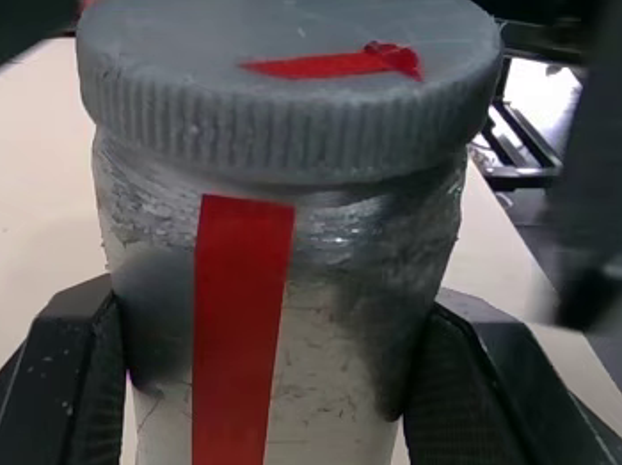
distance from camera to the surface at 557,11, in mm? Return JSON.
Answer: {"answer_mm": 103}
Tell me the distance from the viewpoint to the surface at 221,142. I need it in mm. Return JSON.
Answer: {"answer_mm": 63}
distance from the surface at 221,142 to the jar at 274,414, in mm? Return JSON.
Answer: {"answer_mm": 34}
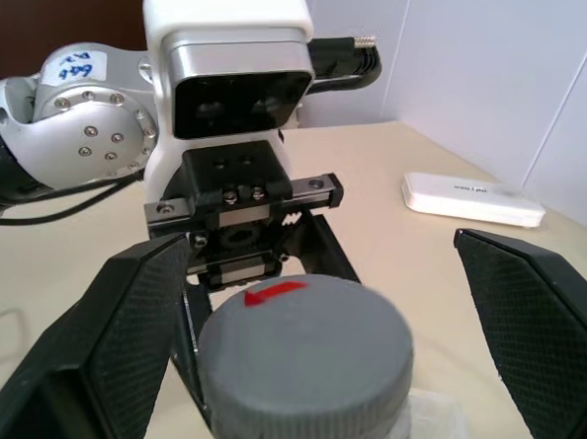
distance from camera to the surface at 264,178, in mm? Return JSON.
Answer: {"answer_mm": 146}
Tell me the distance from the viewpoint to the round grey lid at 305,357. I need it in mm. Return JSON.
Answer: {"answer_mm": 79}
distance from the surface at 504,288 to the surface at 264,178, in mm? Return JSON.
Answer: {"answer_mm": 90}
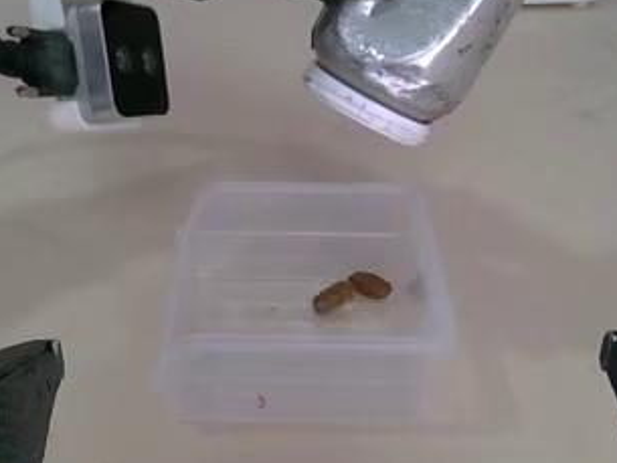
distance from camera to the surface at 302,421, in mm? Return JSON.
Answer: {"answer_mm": 280}
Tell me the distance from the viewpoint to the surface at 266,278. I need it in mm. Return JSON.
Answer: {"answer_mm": 346}
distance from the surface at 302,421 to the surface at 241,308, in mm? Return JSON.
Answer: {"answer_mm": 67}
